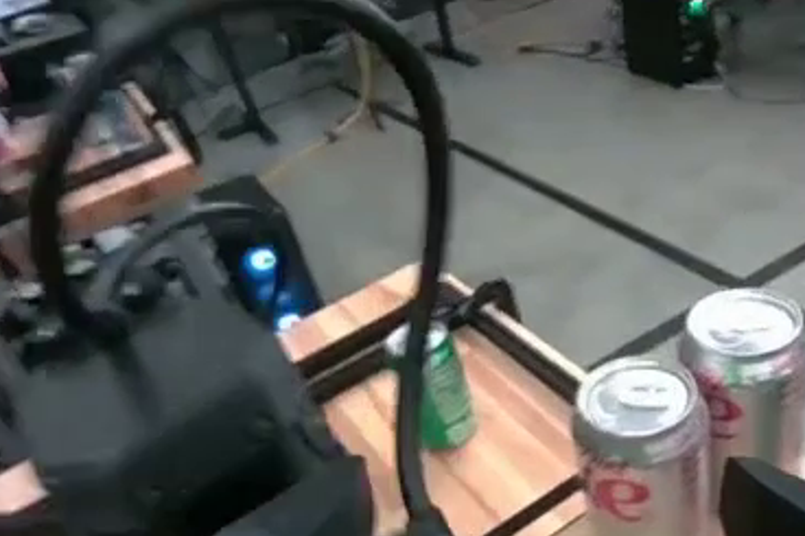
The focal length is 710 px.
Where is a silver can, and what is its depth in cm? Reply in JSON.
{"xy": [639, 414], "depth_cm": 31.7}
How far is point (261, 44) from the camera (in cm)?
420.7
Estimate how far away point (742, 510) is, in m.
0.099
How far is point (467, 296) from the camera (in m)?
0.858
